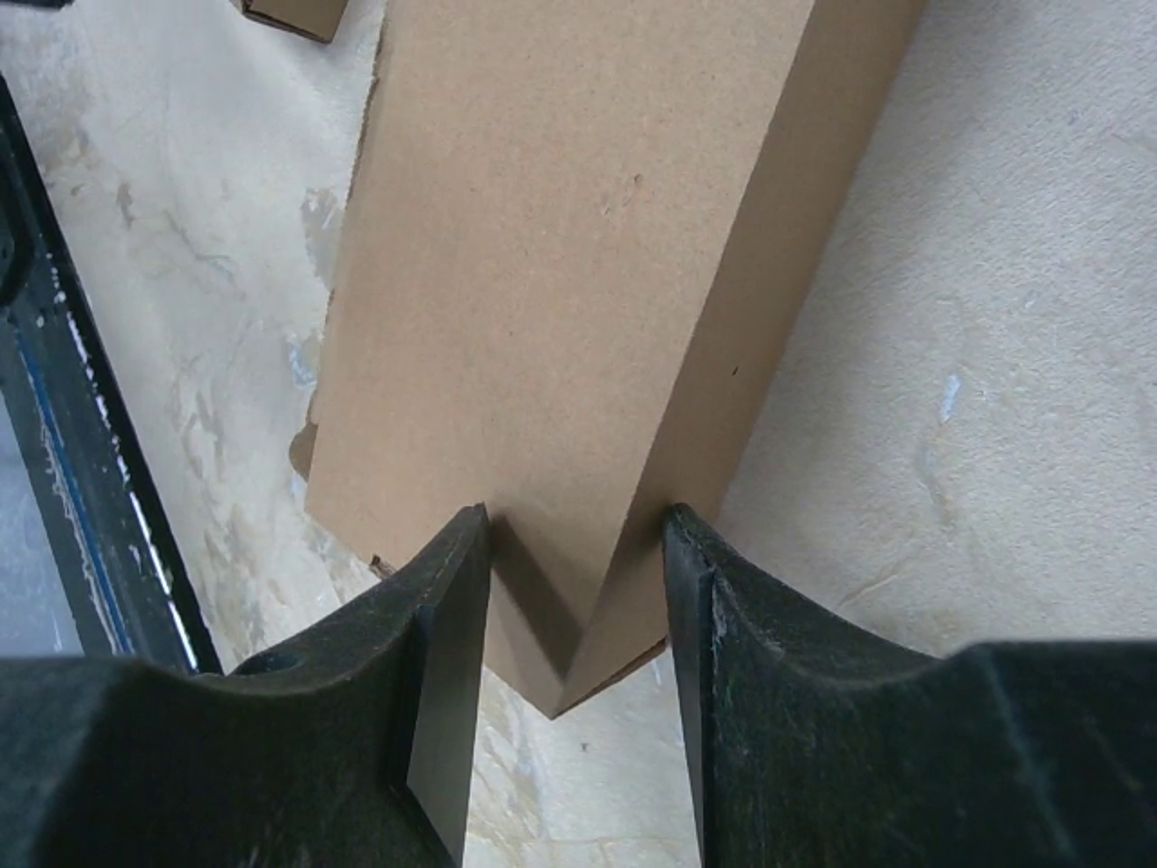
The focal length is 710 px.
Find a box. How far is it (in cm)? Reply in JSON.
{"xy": [601, 185], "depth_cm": 12.5}
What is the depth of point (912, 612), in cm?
15.0
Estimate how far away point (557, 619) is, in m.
0.14
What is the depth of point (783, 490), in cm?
16.4
